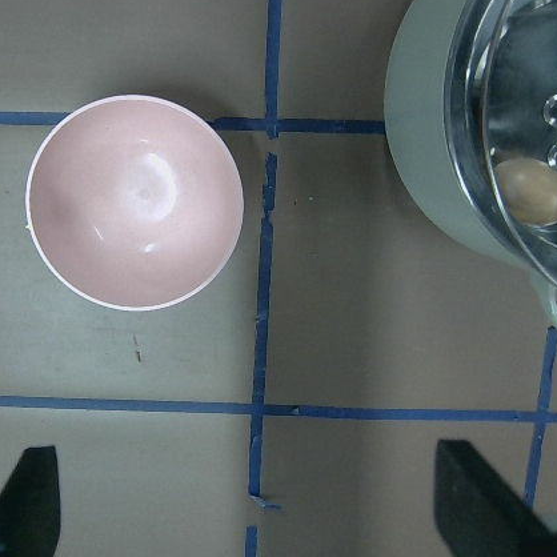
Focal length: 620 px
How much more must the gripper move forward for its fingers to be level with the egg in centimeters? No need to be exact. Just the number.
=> 26
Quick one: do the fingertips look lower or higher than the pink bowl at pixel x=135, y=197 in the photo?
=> lower
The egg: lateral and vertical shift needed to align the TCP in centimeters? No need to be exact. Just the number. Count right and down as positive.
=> [+22, -6]
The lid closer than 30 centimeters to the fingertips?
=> nope
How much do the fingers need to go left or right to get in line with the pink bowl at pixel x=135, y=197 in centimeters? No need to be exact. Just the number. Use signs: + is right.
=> -6
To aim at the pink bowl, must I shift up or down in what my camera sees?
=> up
